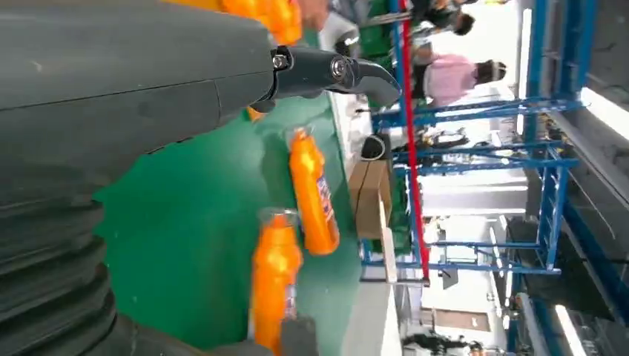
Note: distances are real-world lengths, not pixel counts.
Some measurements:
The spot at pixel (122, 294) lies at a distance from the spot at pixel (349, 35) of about 97 cm.
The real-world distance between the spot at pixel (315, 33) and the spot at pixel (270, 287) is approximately 66 cm.
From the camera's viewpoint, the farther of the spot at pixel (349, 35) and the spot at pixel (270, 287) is the spot at pixel (349, 35).
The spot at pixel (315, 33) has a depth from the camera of 83 cm.
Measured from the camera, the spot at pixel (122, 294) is 31 cm away.
